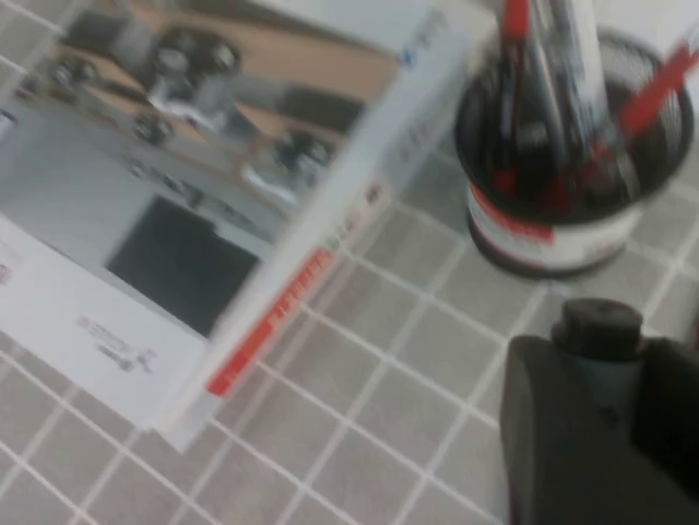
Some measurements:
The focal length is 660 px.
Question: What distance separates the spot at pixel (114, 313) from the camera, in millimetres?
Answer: 368 millimetres

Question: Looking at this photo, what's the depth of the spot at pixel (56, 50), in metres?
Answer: 0.453 metres

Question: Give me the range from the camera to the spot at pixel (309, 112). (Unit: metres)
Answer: 0.385 metres

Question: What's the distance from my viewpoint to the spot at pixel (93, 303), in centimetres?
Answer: 37.3 centimetres

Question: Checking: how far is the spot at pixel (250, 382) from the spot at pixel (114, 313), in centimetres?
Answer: 8.5 centimetres

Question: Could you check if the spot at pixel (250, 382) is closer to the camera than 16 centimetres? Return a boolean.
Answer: False

